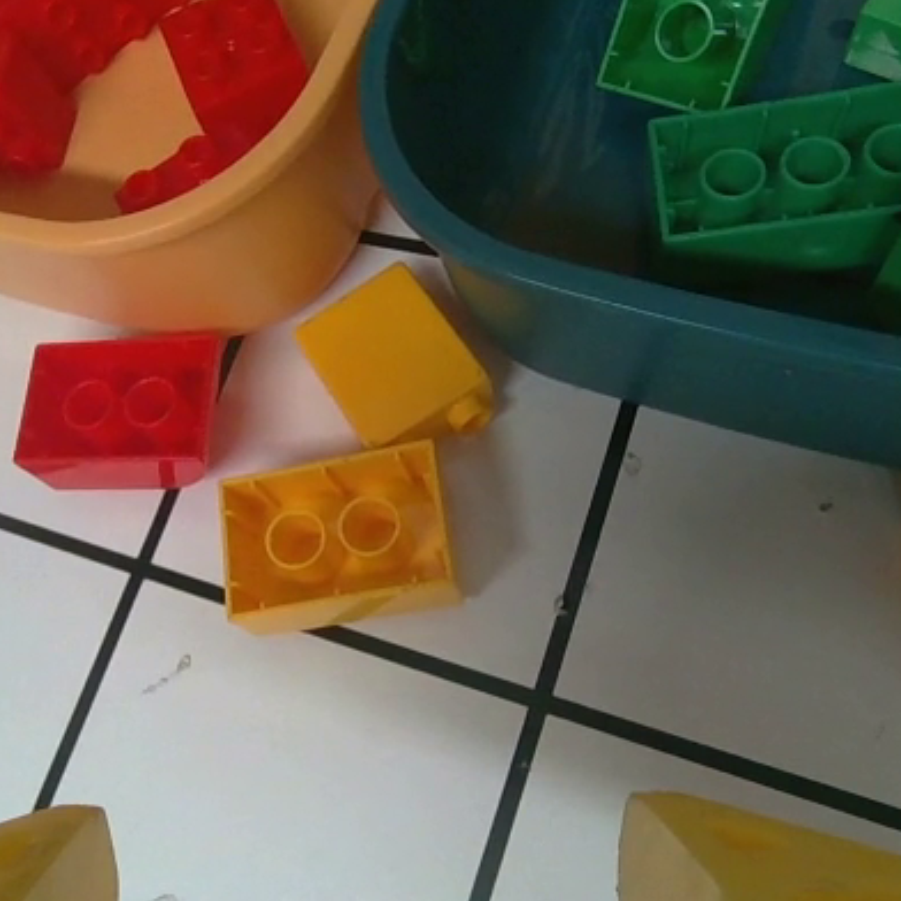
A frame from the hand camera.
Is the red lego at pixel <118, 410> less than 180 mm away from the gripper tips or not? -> Yes.
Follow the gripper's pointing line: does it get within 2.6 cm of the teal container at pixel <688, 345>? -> No.
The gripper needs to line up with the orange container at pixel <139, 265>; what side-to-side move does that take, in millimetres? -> 43 mm left.
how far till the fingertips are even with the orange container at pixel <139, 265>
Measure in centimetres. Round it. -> 12 cm.
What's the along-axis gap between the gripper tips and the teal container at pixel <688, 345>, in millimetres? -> 77 mm.
